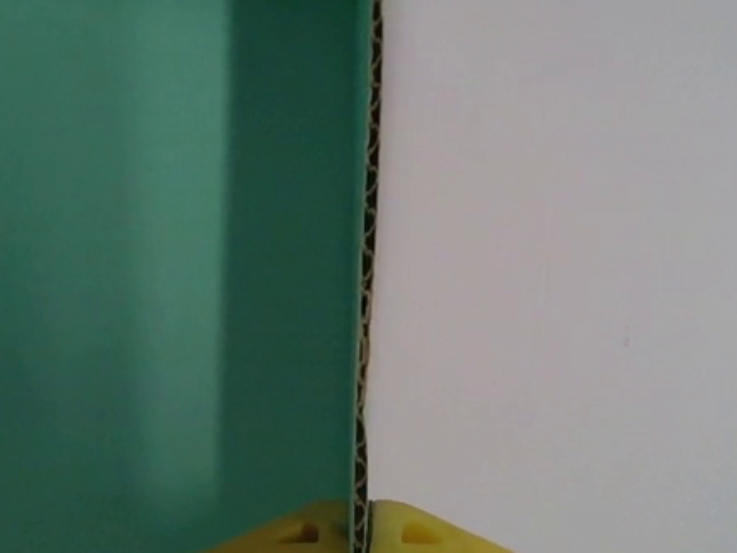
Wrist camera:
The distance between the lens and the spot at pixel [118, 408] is 11.8 cm.
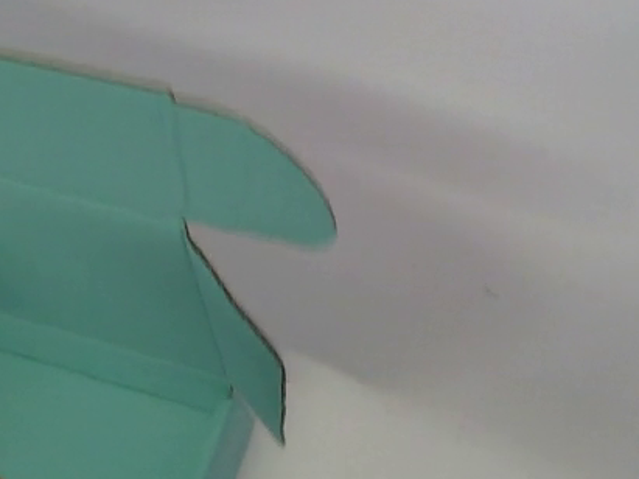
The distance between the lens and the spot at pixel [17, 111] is 12.5 cm.
